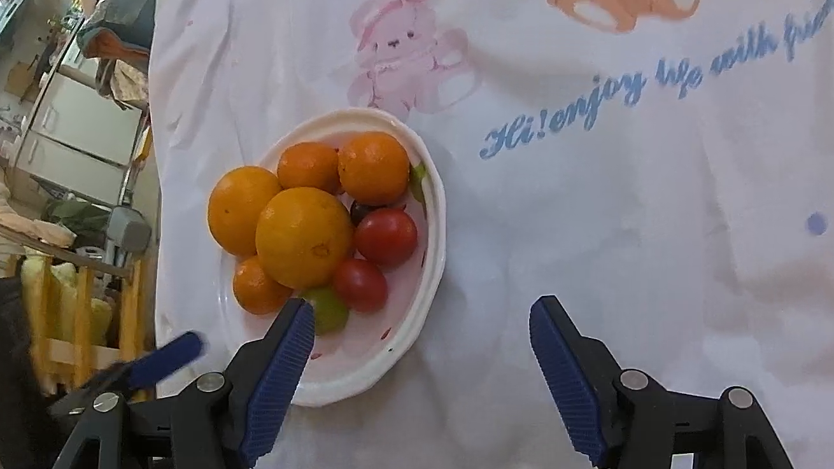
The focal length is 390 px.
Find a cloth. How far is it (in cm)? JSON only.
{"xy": [697, 143], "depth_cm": 15.2}
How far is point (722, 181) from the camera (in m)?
0.142
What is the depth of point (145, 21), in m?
0.399
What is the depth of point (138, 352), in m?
1.099
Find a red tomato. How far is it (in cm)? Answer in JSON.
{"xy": [358, 280], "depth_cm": 21.4}
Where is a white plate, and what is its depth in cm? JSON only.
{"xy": [347, 361], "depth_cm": 21.5}
